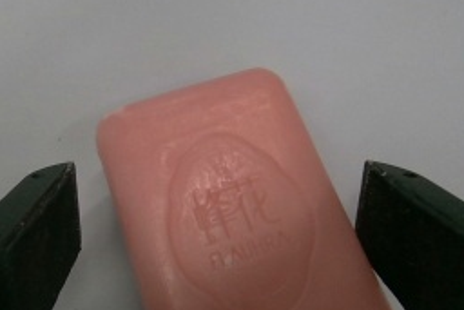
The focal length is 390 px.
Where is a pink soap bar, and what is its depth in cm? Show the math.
Position in the image: (267, 307)
Endpoints: (137, 269), (342, 210)
Apparent size = √((342 − 137)² + (269 − 210)²) = 213 px
Actual size ≈ 4.9 cm
Depth = focal length × actual size / apparent size = 390 × 4.9 / 213 = 9.0 cm
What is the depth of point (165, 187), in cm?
9.1
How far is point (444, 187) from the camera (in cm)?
12.0
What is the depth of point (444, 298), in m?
0.069
